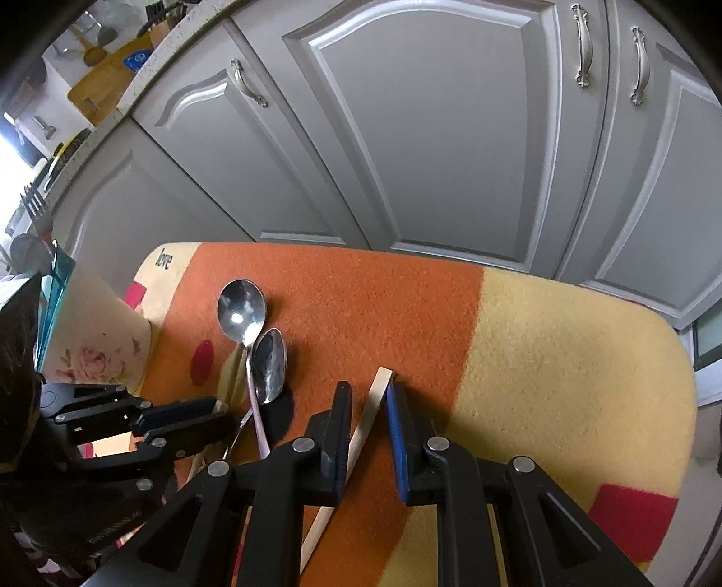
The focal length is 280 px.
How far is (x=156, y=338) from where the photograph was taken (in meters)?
0.219

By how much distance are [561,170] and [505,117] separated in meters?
0.110

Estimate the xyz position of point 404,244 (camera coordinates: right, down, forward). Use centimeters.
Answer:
(9.4, -17.4, 62.4)

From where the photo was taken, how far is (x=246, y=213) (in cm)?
72.8

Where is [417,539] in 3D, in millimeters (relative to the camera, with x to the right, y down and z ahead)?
(24, 99, 96)

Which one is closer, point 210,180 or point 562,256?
point 562,256

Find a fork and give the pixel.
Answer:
(39, 211)

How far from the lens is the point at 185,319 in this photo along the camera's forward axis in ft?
0.682

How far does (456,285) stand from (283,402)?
112mm

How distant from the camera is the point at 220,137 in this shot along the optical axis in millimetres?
427

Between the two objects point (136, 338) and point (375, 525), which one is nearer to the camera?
point (375, 525)

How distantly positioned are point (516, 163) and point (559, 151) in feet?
0.227

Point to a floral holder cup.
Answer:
(98, 343)

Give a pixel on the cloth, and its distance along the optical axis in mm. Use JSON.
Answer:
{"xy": [405, 307], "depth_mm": 142}

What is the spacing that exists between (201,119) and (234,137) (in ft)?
0.298

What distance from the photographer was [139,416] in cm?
11.5

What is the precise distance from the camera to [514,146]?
274 millimetres

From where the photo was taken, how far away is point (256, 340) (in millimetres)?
167

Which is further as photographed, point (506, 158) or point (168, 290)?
point (506, 158)

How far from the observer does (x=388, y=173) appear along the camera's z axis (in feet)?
1.390
